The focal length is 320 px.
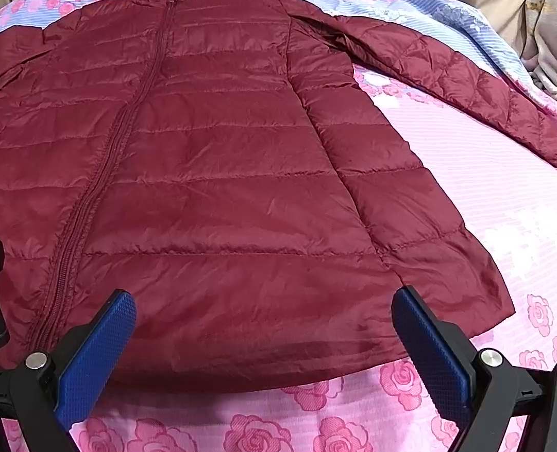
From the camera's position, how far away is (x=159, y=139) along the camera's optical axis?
0.255 meters

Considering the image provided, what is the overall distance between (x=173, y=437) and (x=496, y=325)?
0.212 m

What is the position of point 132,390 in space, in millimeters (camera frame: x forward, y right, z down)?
(136, -73, 86)

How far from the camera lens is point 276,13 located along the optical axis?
422 mm

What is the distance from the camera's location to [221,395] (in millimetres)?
153

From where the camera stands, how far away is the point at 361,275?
188 millimetres

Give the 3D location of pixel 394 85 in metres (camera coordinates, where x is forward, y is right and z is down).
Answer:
(0.391, 0.164, -0.191)

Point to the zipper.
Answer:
(98, 193)

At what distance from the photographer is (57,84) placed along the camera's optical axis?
308 millimetres

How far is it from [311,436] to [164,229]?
15.2 centimetres

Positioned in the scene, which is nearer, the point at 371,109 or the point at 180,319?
the point at 180,319

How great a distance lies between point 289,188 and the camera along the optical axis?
23.1cm

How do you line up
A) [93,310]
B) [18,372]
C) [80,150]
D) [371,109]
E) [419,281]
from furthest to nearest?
[371,109] > [80,150] > [419,281] > [93,310] > [18,372]

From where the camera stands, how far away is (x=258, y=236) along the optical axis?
0.655 ft

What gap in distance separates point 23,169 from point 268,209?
22.2 centimetres

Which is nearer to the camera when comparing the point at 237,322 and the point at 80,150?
the point at 237,322

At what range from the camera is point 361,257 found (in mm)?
199

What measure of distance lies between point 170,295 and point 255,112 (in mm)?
196
